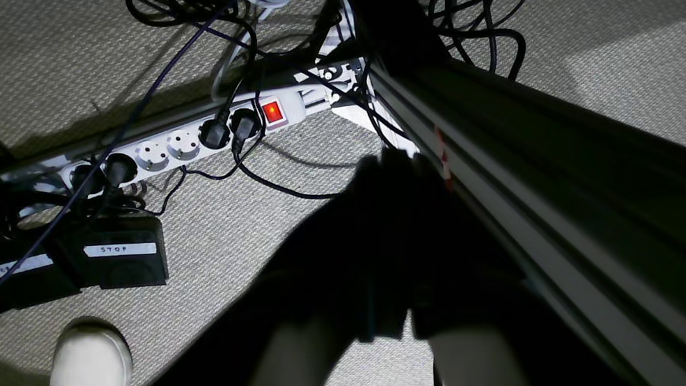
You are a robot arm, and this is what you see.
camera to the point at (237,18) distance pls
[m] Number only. 0.679
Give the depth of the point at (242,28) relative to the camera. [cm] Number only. 69.8
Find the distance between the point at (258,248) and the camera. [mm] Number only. 900
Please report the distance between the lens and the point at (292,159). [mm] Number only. 825
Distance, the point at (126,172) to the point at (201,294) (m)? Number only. 0.349
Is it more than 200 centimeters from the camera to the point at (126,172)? no
